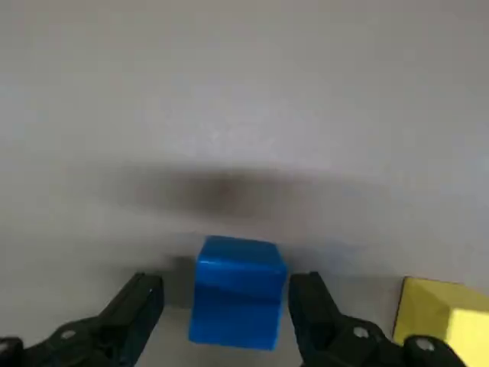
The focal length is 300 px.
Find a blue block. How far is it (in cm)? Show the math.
Location: (238, 292)
Edge pixels: (232, 347), (244, 239)
Size in the image = √((244 - 232)² + (347 - 239)²) = 109 px
Actual size ≈ 6.3 cm
Depth = focal length × actual size / size in the image = 300 × 6.3 / 109 = 17.3 cm
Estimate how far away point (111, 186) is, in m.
0.197
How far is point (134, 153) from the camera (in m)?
0.196
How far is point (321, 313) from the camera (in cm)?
10.6
